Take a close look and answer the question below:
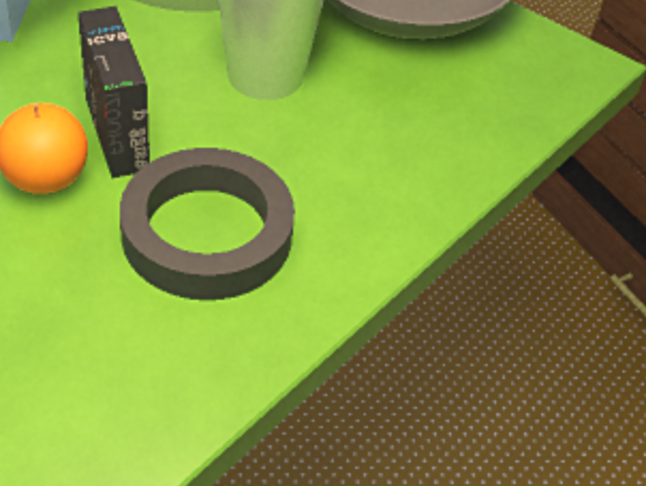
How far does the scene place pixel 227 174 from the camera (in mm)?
678

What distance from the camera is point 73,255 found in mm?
644

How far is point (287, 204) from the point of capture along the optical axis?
657 mm

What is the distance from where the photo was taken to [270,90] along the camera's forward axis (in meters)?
0.752

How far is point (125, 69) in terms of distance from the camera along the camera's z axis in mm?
647

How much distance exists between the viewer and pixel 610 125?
184.6 cm

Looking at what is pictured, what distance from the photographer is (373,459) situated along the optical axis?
1.620 meters
